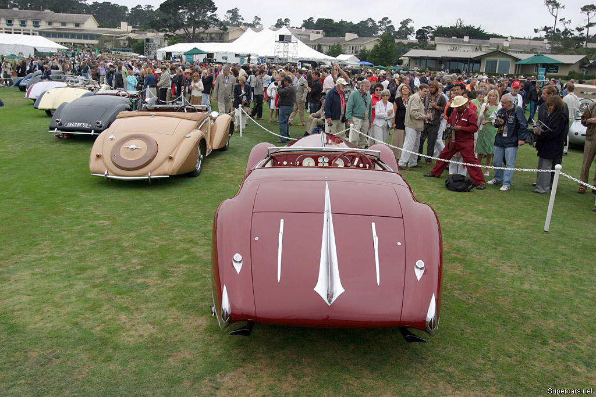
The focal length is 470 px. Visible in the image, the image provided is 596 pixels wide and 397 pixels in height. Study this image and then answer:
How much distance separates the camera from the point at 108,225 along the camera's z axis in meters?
6.17

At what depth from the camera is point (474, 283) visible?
4898 millimetres

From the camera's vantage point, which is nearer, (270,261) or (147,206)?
(270,261)

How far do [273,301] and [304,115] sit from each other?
13385 millimetres

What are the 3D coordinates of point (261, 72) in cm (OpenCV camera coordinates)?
(-139, -475, 1780)

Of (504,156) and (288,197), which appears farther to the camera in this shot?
(504,156)

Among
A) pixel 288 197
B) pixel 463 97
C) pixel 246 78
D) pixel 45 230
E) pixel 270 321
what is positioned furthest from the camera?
pixel 246 78

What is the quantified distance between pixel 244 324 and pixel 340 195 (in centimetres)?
131

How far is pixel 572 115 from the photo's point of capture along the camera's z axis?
13.1m

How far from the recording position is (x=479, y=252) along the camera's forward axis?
19.0ft

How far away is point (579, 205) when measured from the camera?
827cm

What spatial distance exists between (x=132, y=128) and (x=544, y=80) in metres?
23.6

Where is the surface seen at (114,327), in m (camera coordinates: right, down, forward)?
(-1.47, 1.04, 3.80)

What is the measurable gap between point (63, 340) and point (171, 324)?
808mm

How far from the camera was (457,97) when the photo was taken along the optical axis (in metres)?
8.75

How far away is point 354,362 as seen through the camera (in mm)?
3467

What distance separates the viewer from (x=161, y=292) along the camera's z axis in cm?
446

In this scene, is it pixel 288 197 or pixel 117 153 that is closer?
pixel 288 197

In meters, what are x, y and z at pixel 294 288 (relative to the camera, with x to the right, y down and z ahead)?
(-0.03, 0.62, 3.27)

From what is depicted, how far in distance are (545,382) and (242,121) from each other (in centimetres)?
1292

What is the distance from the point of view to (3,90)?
25.5 m

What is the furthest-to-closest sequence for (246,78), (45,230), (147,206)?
(246,78)
(147,206)
(45,230)

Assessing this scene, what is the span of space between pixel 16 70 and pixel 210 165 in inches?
1195
